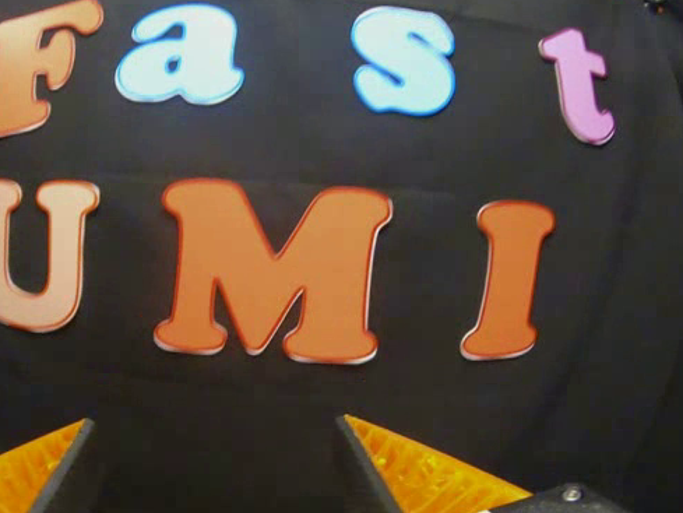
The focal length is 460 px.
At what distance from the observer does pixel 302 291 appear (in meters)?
0.711

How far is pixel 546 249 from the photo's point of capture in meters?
0.772

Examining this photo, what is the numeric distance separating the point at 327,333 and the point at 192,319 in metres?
0.216

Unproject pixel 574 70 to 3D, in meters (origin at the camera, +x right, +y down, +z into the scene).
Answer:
(0.509, -0.410, 0.782)

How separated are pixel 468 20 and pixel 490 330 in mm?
655

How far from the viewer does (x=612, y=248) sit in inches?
31.20

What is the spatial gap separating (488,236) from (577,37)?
1.848 ft

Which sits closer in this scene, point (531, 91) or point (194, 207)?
point (194, 207)

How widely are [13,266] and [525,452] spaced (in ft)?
3.490

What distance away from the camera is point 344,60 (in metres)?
0.729

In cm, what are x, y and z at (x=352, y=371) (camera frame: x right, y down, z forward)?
(2.5, 21.3, 73.1)

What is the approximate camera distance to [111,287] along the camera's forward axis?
2.219ft

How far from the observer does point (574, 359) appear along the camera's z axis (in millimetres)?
795

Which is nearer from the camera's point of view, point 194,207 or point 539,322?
point 194,207

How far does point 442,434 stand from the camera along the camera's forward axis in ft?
2.505

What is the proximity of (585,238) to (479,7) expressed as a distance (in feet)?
1.782

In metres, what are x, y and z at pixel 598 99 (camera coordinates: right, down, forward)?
(0.559, -0.345, 0.790)

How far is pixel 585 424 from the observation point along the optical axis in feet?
2.653

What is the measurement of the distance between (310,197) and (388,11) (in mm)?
441

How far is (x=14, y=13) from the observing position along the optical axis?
65.0cm
